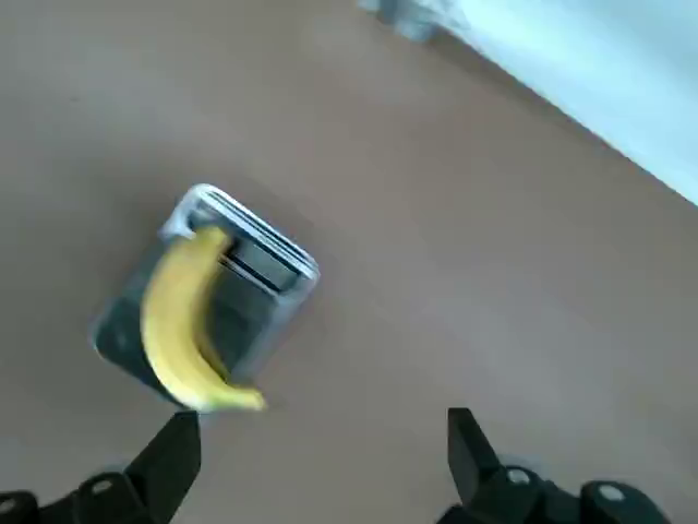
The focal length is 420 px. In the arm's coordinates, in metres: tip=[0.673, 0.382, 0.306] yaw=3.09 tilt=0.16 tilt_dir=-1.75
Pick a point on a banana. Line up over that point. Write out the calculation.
Banana: pixel (182, 357)
Spot straight below the gripper: (338, 326)
Offset right in the image ≈ -0.141 m
Offset up in the image ≈ -0.020 m
Image right, in the arm's axes = (cos(yaw), sin(yaw)) = (cos(3.09), sin(3.09)) = (-0.999, 0.052)
Image up, in the arm's axes = (-sin(yaw), cos(yaw)) = (-0.052, -0.999)
Move = offset right × image right + offset up × image up = -0.141 × (-0.999, 0.052) + (-0.020) × (-0.052, -0.999) = (0.142, 0.013) m
Goal = tip + move = (0.673, 0.382) + (0.142, 0.013) = (0.815, 0.395) m
Length of the move = √(0.142² + 0.013²) = 0.143 m
Lined up before the move (within 0.02 m)? 0.143 ≥ 0.02, so no
